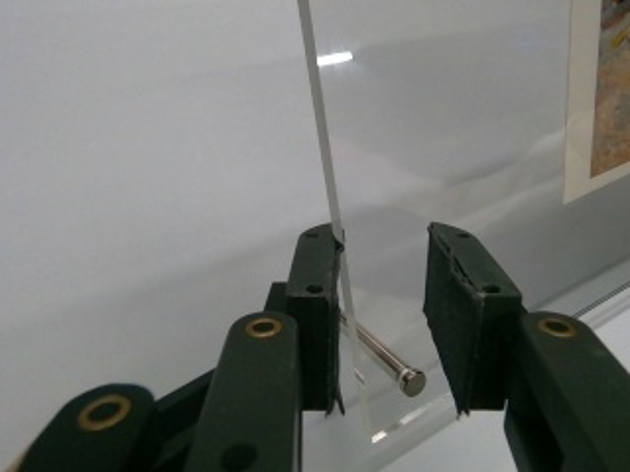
In this picture, how far from the camera is the surface at [0, 227]?
Answer:
17.8 cm
Which of the surface at [394, 410] and the surface at [233, 246] is the camera farther from?
Answer:
the surface at [233, 246]
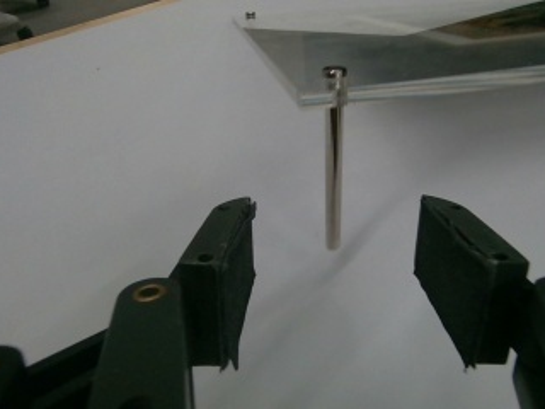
In this picture, how far from the camera is the surface at [205, 46]?
Answer:
28.7 cm
Which of the metal pin at [332, 161] and the surface at [65, 103] is the camera farther from?
Answer:
the surface at [65, 103]
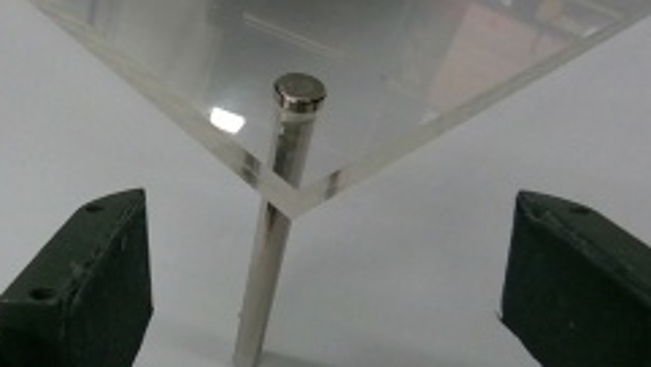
In this picture, how far from the camera is the corner leg at [268, 273]?
Answer:
10.0 cm
Which of the surface at [109, 93] and the surface at [425, 209] is the camera farther from?
Answer:
the surface at [109, 93]
